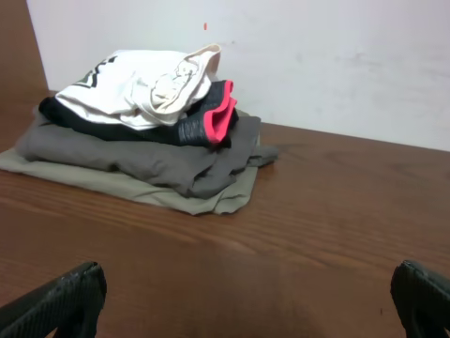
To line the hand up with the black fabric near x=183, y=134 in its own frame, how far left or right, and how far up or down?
left by 8.3 cm and down by 5.4 cm
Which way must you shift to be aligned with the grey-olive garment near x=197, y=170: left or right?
left
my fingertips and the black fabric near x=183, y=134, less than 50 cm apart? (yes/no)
yes
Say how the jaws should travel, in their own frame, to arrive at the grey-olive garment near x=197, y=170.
left by 6.1 cm, down by 8.2 cm and forward by 23.9 cm
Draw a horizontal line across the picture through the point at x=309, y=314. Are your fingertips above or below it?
above
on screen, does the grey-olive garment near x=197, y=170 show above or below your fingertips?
above
